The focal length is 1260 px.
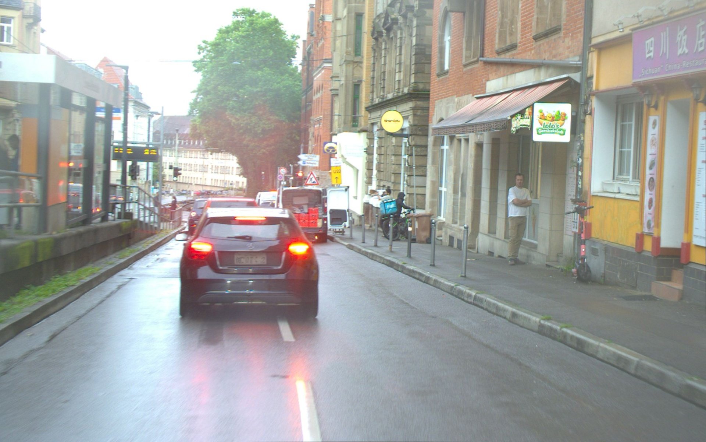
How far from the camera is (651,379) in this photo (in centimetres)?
1065

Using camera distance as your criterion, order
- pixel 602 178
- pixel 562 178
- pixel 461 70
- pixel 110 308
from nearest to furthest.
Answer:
pixel 110 308
pixel 602 178
pixel 562 178
pixel 461 70

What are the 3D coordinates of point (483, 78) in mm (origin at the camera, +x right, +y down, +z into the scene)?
(3464, -3584, 32896)

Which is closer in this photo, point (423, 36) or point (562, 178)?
point (562, 178)

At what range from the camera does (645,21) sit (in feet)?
57.9

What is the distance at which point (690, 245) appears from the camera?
17733 mm

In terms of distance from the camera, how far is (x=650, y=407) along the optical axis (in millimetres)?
9886

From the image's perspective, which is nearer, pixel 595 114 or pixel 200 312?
pixel 200 312

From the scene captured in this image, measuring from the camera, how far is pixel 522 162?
28373 millimetres

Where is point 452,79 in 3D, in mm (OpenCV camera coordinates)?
(3075, -4098, 37965)

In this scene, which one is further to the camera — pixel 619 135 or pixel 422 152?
pixel 422 152

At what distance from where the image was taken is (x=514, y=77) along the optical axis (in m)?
29.0

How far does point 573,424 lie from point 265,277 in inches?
264

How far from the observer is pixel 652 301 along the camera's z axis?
57.3 feet

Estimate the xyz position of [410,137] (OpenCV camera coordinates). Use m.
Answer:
(2.27, -2.95, 47.77)

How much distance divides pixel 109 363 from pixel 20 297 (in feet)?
16.0

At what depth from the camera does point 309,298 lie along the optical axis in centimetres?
1519

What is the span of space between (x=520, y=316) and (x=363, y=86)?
155ft

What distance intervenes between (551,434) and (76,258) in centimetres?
1425

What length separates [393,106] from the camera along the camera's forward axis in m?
52.0

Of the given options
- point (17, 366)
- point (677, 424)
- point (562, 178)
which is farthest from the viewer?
point (562, 178)

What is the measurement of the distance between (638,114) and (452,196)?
57.3ft

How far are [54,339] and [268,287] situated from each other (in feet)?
8.76
